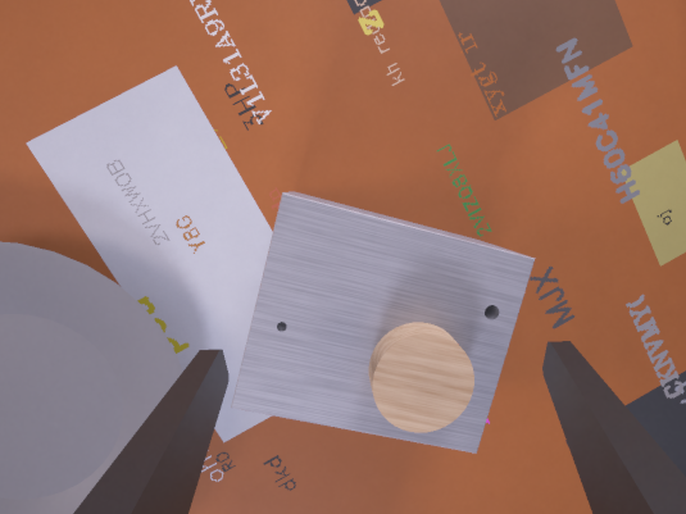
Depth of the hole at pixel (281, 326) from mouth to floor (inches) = 0.3
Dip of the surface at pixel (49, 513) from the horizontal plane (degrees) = 24
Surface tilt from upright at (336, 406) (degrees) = 90
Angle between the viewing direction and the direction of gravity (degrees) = 9
